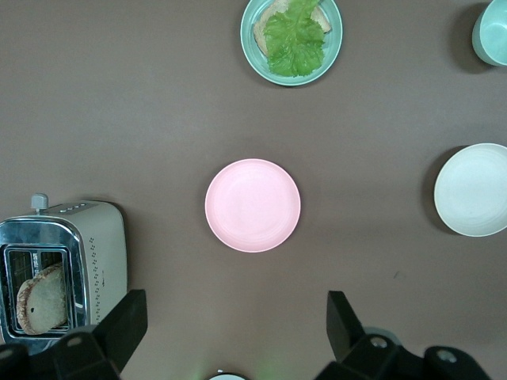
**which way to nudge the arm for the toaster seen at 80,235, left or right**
left

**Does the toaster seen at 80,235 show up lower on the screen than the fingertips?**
no

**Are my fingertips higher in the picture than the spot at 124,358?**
yes

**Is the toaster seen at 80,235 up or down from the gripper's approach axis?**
down

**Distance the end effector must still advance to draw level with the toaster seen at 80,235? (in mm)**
334

